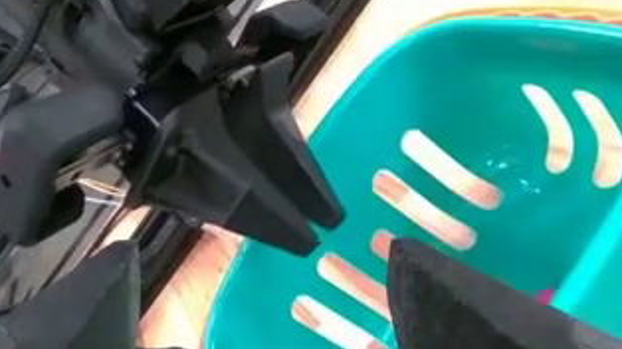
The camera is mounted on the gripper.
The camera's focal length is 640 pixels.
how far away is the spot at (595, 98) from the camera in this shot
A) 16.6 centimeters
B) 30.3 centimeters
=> B
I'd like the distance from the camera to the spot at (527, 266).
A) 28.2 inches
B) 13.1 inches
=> B
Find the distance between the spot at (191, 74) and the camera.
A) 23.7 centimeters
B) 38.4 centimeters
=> A
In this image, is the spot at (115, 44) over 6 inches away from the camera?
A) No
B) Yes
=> B
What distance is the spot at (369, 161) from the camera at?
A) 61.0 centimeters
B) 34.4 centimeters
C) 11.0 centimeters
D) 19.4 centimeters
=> B
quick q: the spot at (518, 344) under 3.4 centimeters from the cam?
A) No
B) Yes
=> A
